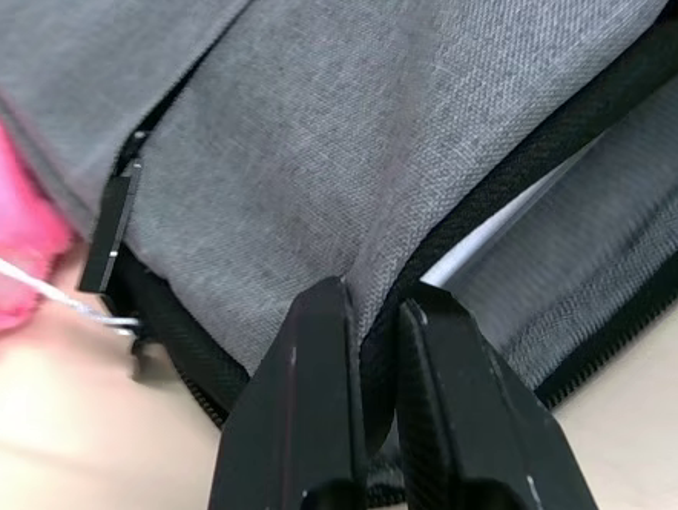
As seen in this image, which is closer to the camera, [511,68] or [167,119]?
[511,68]

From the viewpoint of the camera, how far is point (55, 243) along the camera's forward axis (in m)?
0.171

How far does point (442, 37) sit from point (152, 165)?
7.2 centimetres

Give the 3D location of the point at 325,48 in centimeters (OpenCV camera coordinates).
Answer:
(-0.3, -4.0, 11.7)

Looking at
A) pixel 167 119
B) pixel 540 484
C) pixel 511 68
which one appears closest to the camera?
pixel 540 484

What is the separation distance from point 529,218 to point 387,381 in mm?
54

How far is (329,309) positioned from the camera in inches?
3.13

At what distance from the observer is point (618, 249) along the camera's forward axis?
12.4cm

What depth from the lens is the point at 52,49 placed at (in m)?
0.157

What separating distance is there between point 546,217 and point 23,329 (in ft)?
0.492

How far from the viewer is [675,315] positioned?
0.405 feet

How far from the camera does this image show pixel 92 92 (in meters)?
0.148

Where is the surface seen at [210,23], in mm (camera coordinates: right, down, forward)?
(-30, -53, 136)

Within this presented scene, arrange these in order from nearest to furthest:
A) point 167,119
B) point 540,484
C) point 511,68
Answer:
point 540,484, point 511,68, point 167,119

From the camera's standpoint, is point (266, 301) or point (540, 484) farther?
point (266, 301)

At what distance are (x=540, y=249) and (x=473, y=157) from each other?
0.043 meters

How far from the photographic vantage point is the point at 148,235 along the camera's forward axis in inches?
5.11

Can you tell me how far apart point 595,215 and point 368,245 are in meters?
0.058

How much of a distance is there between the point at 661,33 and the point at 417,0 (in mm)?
40

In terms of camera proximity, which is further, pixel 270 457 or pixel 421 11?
pixel 421 11

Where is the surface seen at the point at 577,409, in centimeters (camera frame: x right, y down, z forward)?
(4.7, 3.0, 12.2)

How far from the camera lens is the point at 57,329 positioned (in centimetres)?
17.4

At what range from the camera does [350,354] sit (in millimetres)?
73
